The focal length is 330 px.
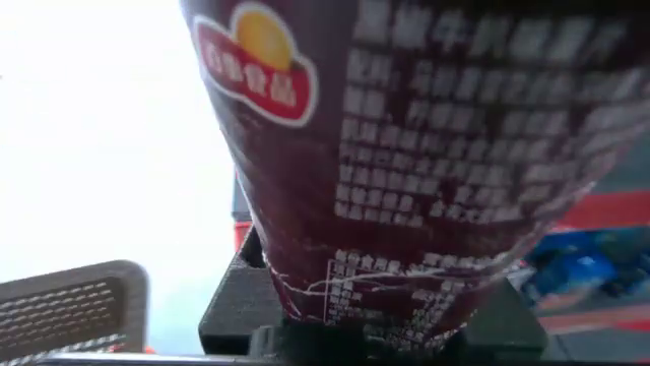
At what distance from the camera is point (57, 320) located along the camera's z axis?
0.312m

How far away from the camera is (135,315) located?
11.07 inches

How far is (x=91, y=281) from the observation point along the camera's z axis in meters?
0.302
